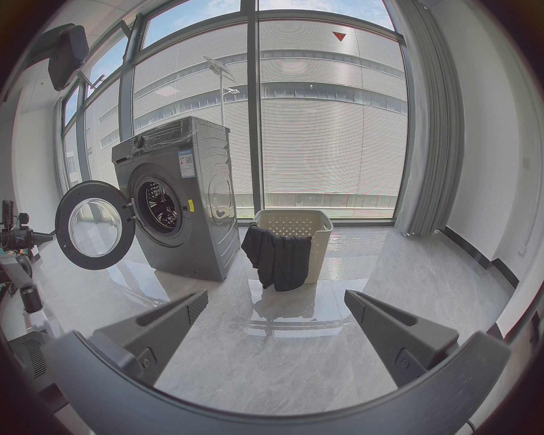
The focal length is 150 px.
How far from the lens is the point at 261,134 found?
1138 mm

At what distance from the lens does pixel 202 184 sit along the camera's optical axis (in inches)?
22.13

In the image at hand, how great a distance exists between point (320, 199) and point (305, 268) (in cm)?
88.5

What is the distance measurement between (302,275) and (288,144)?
1.030 metres

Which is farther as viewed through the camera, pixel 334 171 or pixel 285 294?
pixel 334 171

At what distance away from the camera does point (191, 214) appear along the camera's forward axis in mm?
597

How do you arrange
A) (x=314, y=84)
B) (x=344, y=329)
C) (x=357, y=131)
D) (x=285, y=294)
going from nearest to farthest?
1. (x=344, y=329)
2. (x=285, y=294)
3. (x=314, y=84)
4. (x=357, y=131)

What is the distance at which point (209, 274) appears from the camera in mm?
750

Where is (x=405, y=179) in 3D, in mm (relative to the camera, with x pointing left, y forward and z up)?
(-1333, 1138, 383)

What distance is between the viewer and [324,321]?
21.61 inches

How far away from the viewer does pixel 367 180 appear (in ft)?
4.104

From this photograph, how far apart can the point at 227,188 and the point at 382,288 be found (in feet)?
3.485

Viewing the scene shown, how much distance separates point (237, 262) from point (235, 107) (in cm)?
122.5

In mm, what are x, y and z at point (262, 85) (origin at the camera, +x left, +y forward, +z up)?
(78, 954, 1078)

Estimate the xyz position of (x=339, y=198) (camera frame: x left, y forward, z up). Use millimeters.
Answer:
(-649, 1354, 190)

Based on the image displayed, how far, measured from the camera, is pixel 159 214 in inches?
28.21

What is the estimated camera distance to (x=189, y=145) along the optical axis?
1.558 ft

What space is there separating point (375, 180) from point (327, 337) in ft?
4.569

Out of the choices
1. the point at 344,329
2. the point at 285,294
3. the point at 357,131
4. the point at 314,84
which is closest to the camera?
the point at 344,329

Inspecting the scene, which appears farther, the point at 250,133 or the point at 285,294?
the point at 250,133

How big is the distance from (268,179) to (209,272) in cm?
91.2

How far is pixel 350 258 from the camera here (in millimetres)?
929

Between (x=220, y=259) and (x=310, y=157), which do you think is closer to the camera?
(x=220, y=259)
